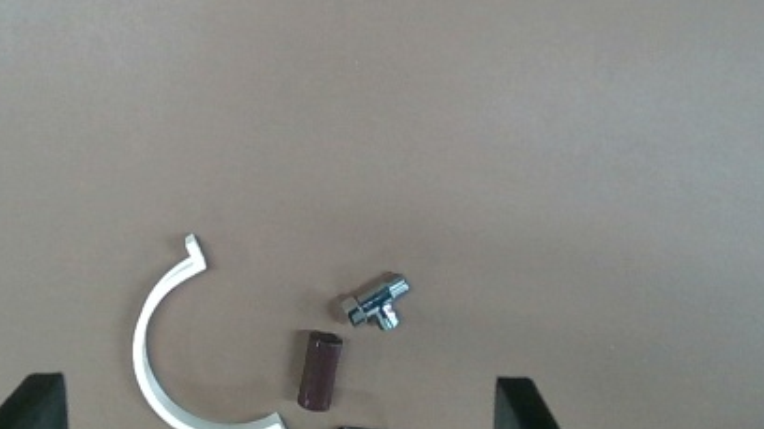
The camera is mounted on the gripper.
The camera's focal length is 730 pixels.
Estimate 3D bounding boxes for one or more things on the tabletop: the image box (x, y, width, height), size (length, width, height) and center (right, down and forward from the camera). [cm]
dark brown cylinder: [298, 330, 45, 82]; [6.3, 2.9, 2.5]; [-5.5, 13.2, 64.1] cm

